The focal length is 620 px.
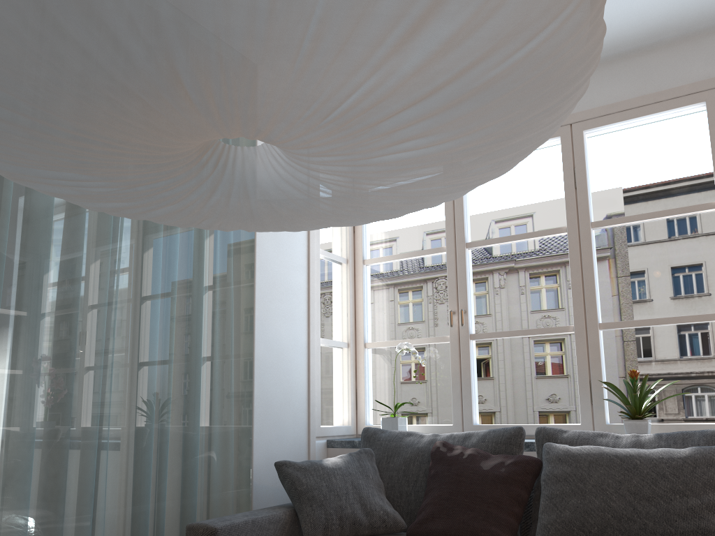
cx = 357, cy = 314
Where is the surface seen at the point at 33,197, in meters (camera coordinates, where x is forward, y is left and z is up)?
(2.13, 1.12, 0.41)

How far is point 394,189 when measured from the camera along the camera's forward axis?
1.41 metres

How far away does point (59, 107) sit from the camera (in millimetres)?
1025

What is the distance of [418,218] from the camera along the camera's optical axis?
3140 centimetres

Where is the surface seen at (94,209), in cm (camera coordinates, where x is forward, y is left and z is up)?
(161, 69, 27)

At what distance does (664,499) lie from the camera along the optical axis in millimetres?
2125

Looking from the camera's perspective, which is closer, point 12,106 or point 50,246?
point 12,106

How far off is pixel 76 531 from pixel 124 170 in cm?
146

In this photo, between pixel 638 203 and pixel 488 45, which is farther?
pixel 638 203

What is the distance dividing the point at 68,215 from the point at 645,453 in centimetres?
228

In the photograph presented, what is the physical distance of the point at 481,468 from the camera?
99.8 inches

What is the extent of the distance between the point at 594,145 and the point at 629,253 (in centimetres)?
3204

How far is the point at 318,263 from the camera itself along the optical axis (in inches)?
141

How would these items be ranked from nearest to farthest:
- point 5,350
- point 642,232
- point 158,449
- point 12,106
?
point 12,106 < point 5,350 < point 158,449 < point 642,232

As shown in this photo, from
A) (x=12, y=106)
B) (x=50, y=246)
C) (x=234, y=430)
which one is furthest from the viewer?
(x=234, y=430)

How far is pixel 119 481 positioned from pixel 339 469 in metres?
0.91

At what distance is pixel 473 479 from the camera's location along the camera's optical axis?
2.51 metres

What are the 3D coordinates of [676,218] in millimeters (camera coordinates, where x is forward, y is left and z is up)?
(53288, -27568, 8256)

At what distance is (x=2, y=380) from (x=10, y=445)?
0.21 meters

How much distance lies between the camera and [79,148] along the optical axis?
1.17 meters

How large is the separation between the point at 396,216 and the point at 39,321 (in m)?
1.29

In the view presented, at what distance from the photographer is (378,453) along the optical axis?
116 inches

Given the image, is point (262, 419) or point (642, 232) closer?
point (262, 419)
